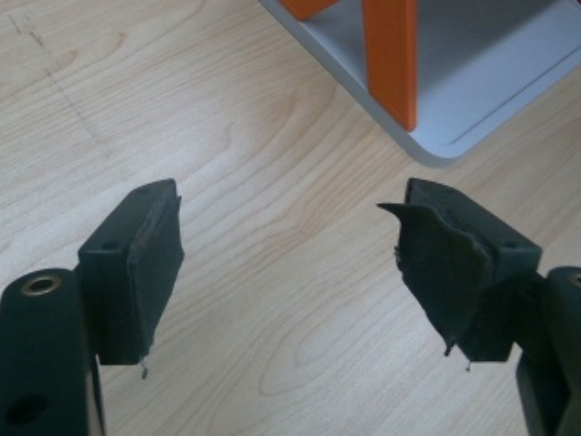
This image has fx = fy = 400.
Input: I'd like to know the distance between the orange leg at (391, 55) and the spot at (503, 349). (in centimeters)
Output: My estimate is 18.9 cm.
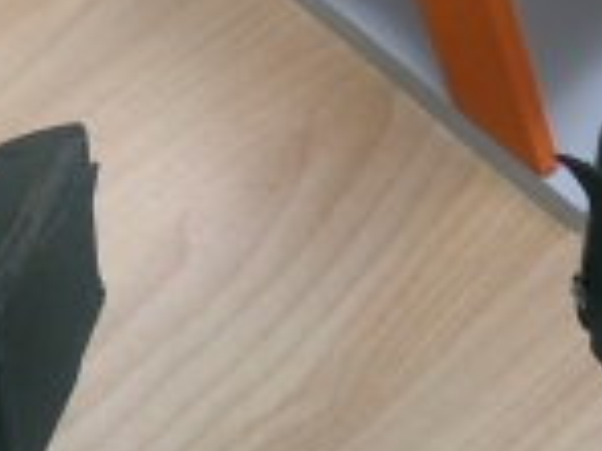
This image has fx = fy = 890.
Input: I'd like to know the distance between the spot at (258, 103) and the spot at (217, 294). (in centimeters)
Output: My estimate is 7.0 cm.
